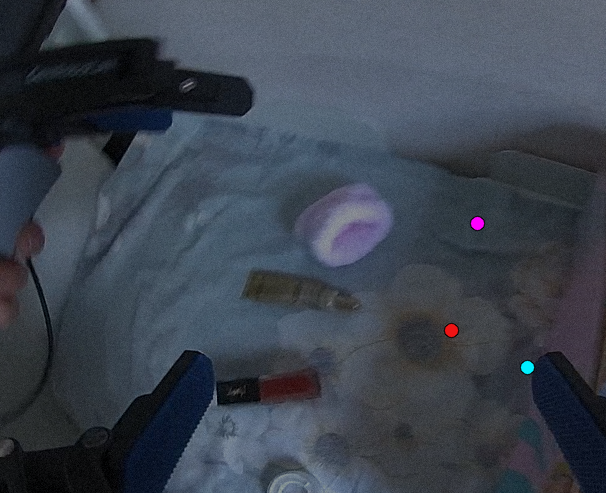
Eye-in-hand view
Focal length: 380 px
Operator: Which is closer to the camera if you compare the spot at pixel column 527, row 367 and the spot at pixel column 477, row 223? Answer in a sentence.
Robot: Pretty sure it's the spot at pixel column 527, row 367.
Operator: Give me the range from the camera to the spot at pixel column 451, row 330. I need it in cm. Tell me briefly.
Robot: About 30.9 cm from the camera.
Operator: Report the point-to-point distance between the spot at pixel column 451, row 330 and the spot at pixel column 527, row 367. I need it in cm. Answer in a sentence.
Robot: It comes to 7.7 cm.
